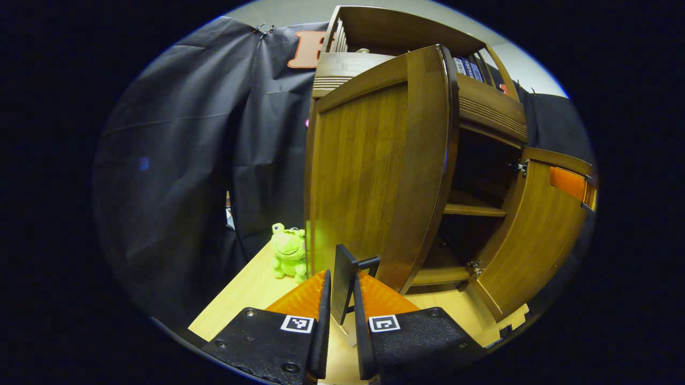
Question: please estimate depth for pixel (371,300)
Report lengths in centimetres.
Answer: Roughly 7.5 centimetres.

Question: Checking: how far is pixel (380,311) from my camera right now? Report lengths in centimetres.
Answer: Roughly 6.4 centimetres.

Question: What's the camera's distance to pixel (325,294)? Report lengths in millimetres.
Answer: Roughly 84 millimetres.

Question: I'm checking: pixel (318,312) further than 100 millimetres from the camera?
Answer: No.

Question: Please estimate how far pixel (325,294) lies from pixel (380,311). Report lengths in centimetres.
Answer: Roughly 3.5 centimetres.

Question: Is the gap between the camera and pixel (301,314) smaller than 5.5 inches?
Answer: Yes.

